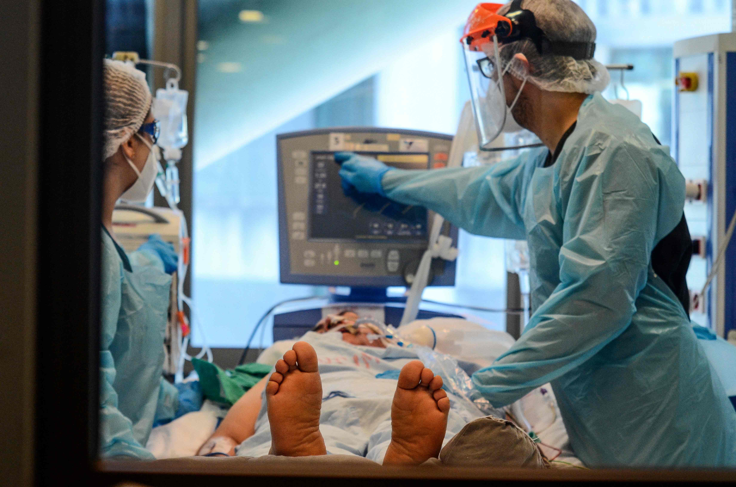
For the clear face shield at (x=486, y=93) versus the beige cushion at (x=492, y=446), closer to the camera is the beige cushion.
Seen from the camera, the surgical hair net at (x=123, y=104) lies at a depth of 205.1 cm.
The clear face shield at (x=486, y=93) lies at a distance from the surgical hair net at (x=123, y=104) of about 82.6 cm.
